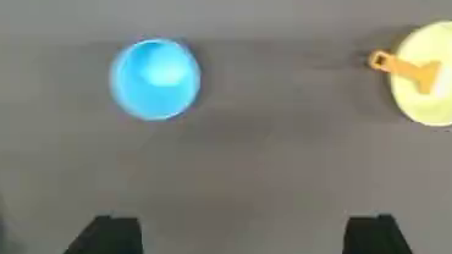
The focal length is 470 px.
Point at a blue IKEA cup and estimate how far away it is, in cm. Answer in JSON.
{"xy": [155, 73], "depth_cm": 51.0}
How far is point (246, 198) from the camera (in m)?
0.572
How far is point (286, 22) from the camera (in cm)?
52.7
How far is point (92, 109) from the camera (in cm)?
52.1
